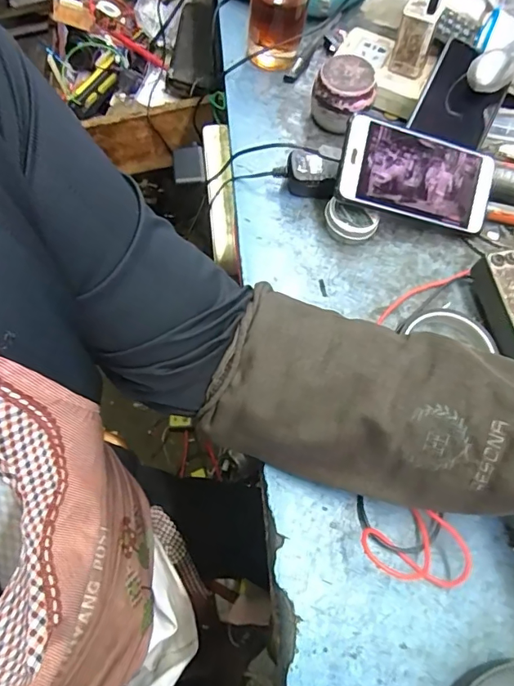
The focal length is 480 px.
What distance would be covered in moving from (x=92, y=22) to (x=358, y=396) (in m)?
0.816

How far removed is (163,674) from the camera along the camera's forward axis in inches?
17.99

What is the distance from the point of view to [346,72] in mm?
494

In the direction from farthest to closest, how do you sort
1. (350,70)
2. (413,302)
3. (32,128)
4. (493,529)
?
(350,70) → (413,302) → (493,529) → (32,128)

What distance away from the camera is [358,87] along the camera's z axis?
1.601 feet

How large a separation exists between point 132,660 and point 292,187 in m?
0.445

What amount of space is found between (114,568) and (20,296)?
23.5 cm

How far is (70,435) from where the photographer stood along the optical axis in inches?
11.37

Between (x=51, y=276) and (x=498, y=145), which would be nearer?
(x=51, y=276)

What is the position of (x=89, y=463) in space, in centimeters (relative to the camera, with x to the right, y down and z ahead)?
(-11.1, 8.0, 31.1)

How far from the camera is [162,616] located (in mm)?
489

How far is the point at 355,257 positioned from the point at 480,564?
279mm

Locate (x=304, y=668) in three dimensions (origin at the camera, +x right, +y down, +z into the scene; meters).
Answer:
(0.031, 0.215, 0.308)

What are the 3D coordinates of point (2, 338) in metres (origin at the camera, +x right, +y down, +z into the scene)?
(-0.122, -0.002, 0.225)

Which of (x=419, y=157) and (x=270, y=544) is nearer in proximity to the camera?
(x=270, y=544)

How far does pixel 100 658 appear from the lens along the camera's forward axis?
0.336 meters

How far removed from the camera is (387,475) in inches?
12.71

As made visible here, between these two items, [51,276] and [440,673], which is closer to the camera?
[51,276]

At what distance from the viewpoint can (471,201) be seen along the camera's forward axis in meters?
0.475

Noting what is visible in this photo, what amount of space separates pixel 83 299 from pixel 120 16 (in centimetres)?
73.5

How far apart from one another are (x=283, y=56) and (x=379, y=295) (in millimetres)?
328

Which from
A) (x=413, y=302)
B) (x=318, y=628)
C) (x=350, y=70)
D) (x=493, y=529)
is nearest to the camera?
(x=318, y=628)

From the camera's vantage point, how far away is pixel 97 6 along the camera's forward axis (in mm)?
795
